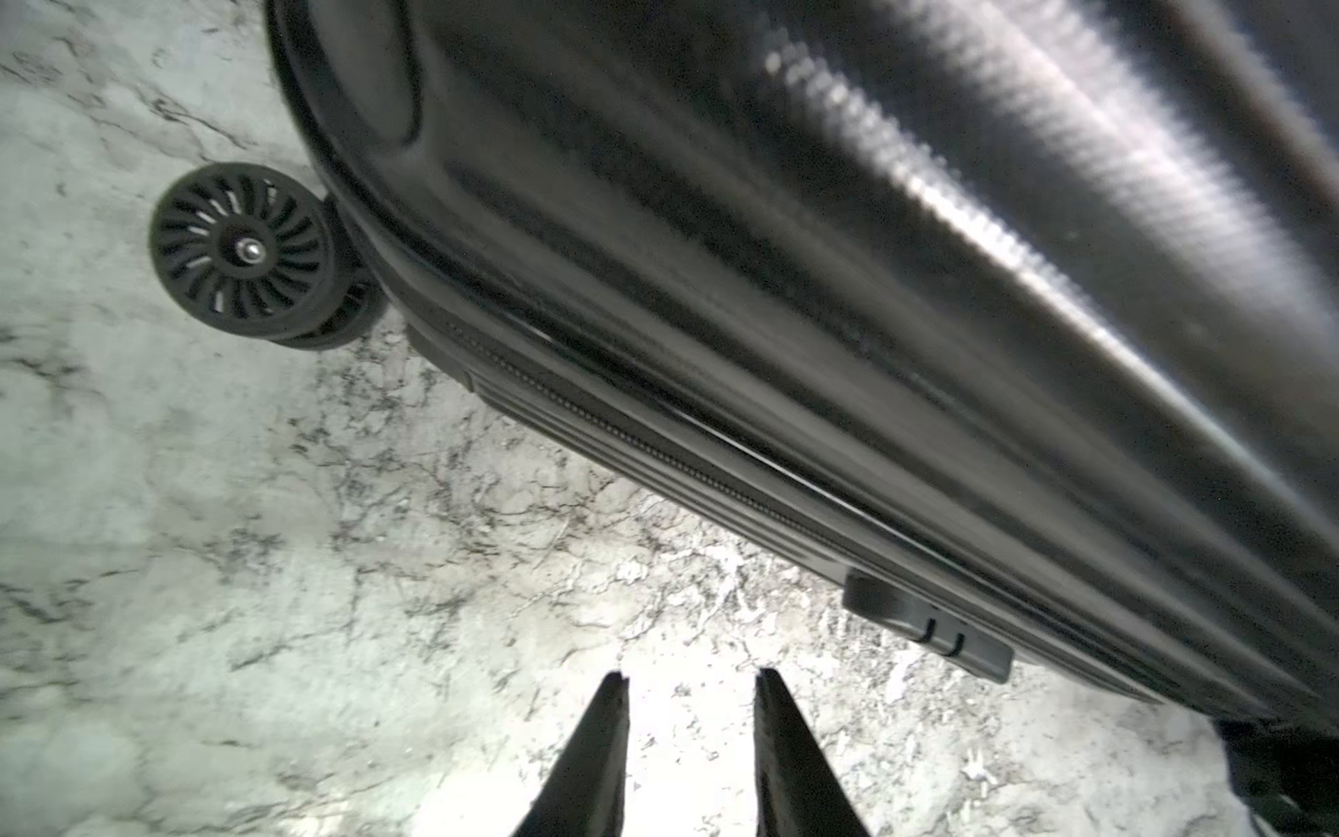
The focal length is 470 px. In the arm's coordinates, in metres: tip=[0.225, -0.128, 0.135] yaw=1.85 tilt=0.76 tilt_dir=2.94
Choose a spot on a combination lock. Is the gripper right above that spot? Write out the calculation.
Combination lock: at (927, 630)
Spot straight below the gripper: (569, 597)
Offset right in the picture ≈ 0.111 m
Offset up in the picture ≈ -0.005 m
Picture right, in the arm's axes = (cos(yaw), sin(yaw)) = (cos(1.85), sin(1.85)) = (-0.276, 0.961)
Picture up, in the arm's axes = (-sin(yaw), cos(yaw)) = (-0.961, -0.276)
Move = offset right × picture right + offset up × picture up = 0.111 × (-0.276, 0.961) + (-0.005) × (-0.961, -0.276) = (-0.026, 0.108) m
Target = tip + move = (0.225, -0.128) + (-0.026, 0.108) = (0.199, -0.020) m
Length of the move = √((-0.026)² + 0.108²) = 0.111 m
Lined up (within 0.02 m)? 0.111 ≥ 0.02, so no
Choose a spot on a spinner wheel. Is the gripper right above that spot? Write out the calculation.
Spinner wheel: at (243, 250)
Spot straight below the gripper: (569, 597)
Offset right in the picture ≈ -0.115 m
Offset up in the picture ≈ 0.112 m
Picture right, in the arm's axes = (cos(yaw), sin(yaw)) = (cos(1.85), sin(1.85)) = (-0.276, 0.961)
Picture up, in the arm's axes = (-sin(yaw), cos(yaw)) = (-0.961, -0.276)
Move = offset right × picture right + offset up × picture up = -0.115 × (-0.276, 0.961) + 0.112 × (-0.961, -0.276) = (-0.076, -0.141) m
Target = tip + move = (0.225, -0.128) + (-0.076, -0.141) = (0.149, -0.269) m
Length of the move = √((-0.076)² + (-0.141)²) = 0.160 m
Lined up (within 0.02 m)? 0.160 ≥ 0.02, so no
